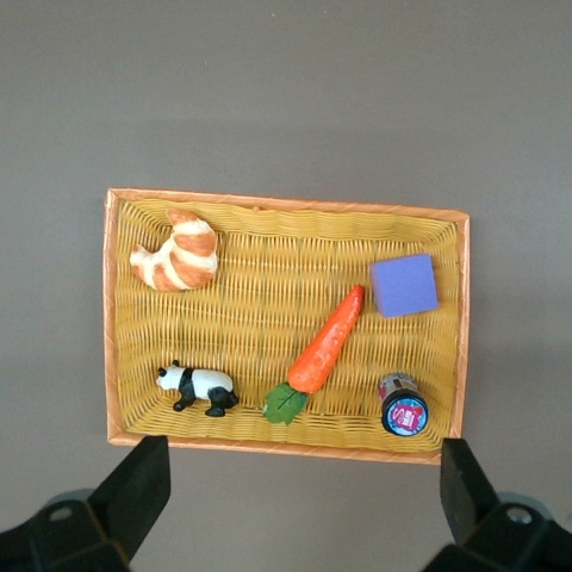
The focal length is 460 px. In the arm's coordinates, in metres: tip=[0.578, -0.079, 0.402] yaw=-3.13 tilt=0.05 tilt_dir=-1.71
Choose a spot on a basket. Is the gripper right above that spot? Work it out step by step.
Basket: pixel (291, 255)
Where the gripper would land: (323, 333)
Gap right in the image ≈ -0.037 m
Gap up in the image ≈ 0.091 m
Image right, in the arm's axes = (cos(yaw), sin(yaw)) = (cos(-3.13), sin(-3.13)) = (-1.000, -0.012)
Image up, in the arm's axes = (-sin(yaw), cos(yaw)) = (0.012, -1.000)
Move = gap right × image right + gap up × image up = -0.037 × (-1.000, -0.012) + 0.091 × (0.012, -1.000) = (0.038, -0.091) m
Goal = tip + move = (0.578, -0.079) + (0.038, -0.091) = (0.616, -0.170) m
Length of the move = √(0.038² + (-0.091)²) = 0.099 m
Lined up (within 0.02 m)? 0.099 ≥ 0.02, so no
